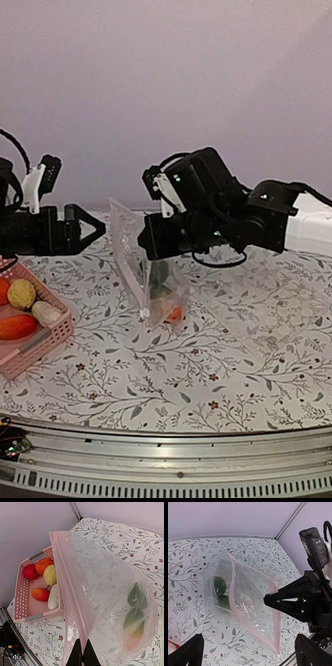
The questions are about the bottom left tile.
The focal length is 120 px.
the depth at the food located at (x=132, y=618)? Don't use digits. twenty-nine centimetres
Relative to the camera, is the surface at (x=140, y=642) nearer than the surface at (x=18, y=601)? yes
What's the distance from my viewpoint to the surface at (x=127, y=611)? Don't use digits. thirty-one centimetres
Depth estimate for the surface at (x=136, y=554), please. Don't use digits. forty-one centimetres
Hey, which is nearer the camera, the surface at (x=100, y=639) or the surface at (x=94, y=542)? the surface at (x=100, y=639)
